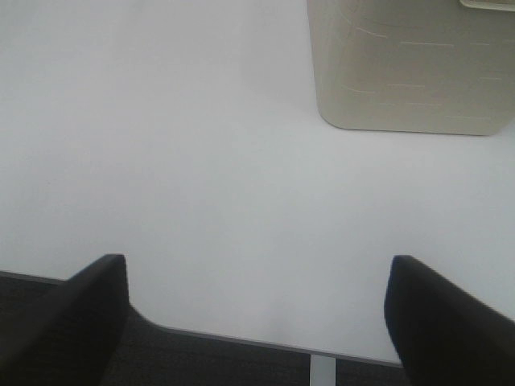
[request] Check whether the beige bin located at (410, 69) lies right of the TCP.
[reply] yep
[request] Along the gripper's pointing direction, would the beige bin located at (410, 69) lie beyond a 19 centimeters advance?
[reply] yep
